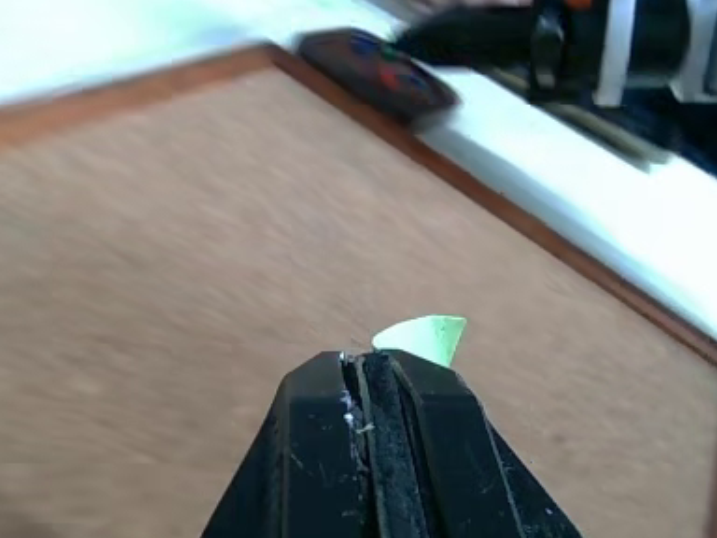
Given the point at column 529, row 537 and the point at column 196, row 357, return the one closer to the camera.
The point at column 529, row 537.
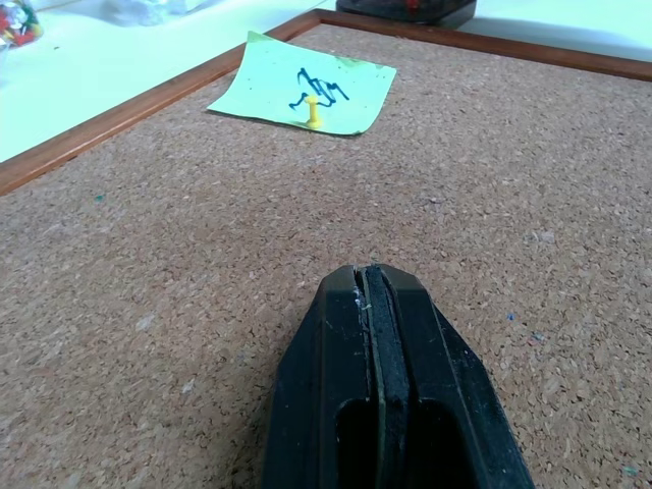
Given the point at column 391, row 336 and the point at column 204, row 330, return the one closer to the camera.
The point at column 391, row 336.
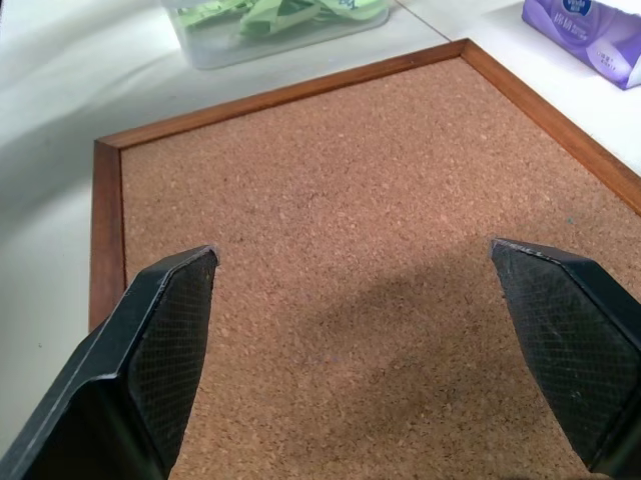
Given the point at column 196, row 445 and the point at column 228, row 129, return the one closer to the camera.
The point at column 196, row 445.
